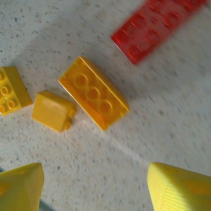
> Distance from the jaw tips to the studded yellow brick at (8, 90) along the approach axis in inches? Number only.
4.0
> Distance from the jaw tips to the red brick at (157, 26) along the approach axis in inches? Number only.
2.8
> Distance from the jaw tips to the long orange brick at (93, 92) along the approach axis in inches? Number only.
3.0
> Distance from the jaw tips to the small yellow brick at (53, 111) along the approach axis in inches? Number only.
3.5
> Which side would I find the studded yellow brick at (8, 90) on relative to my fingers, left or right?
left
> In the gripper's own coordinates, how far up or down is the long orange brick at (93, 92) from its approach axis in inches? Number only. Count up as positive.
+0.6
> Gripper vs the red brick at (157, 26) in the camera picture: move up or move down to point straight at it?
up
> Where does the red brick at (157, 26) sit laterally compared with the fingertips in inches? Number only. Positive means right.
+1.8
